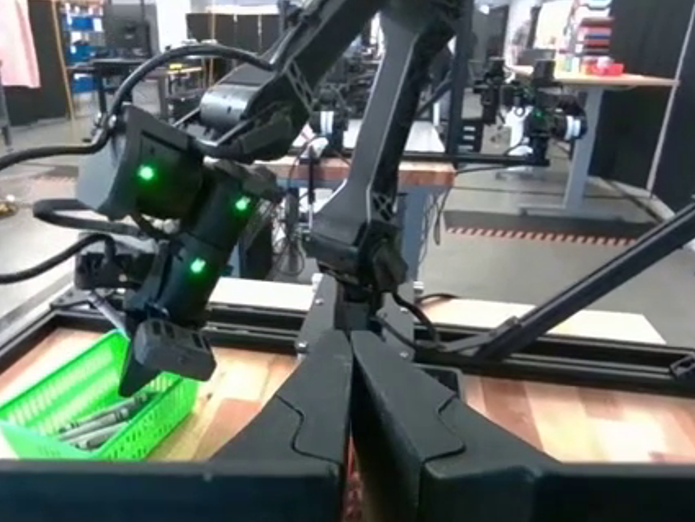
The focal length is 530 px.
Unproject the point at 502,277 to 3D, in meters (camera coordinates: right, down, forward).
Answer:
(0.814, 0.087, 2.880)

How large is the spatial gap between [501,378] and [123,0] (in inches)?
219.42

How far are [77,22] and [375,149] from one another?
5594mm

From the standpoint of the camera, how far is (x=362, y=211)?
20.71 inches

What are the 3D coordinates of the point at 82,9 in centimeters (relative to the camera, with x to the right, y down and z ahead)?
(-256.2, -243.7, 491.1)

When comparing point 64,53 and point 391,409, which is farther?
point 64,53

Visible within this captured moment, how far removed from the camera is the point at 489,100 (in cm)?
233.7

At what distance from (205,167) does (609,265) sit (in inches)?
15.21

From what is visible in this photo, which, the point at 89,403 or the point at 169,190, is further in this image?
the point at 89,403

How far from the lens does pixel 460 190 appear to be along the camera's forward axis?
4.477 meters

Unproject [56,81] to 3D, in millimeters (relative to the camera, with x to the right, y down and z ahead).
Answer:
(-2948, -1823, 5123)

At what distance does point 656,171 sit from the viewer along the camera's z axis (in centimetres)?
395.8

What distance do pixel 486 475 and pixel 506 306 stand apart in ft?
2.283

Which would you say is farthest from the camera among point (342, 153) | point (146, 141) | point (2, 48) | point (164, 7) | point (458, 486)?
point (164, 7)

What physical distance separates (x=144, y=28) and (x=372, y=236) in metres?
5.327

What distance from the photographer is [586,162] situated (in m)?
3.869

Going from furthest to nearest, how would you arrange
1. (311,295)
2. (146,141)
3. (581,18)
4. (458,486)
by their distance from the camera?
(581,18) > (311,295) > (146,141) > (458,486)

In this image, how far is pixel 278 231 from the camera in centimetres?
264.3

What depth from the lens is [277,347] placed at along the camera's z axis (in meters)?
0.595

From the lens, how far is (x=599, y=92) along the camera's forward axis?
380.7cm

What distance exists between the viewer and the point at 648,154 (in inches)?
156.20

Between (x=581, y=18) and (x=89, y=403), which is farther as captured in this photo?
(x=581, y=18)

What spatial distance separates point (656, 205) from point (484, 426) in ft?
14.838
